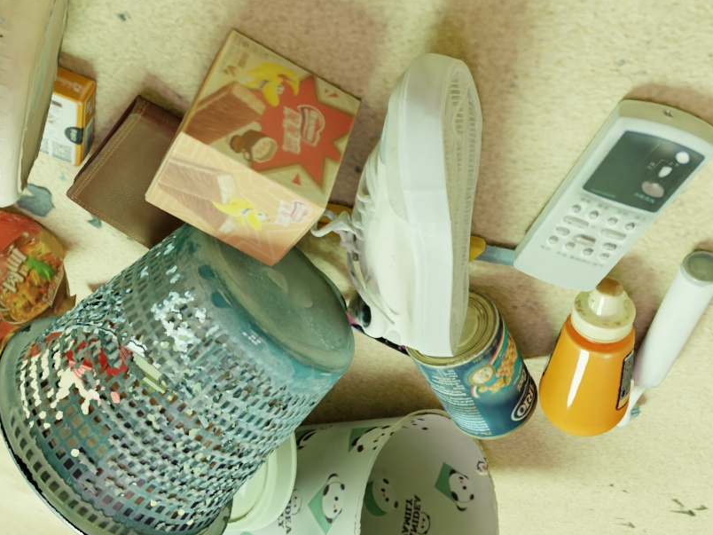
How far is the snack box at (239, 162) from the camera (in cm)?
50.6
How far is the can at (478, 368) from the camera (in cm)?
64.6
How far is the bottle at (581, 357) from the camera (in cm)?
60.4
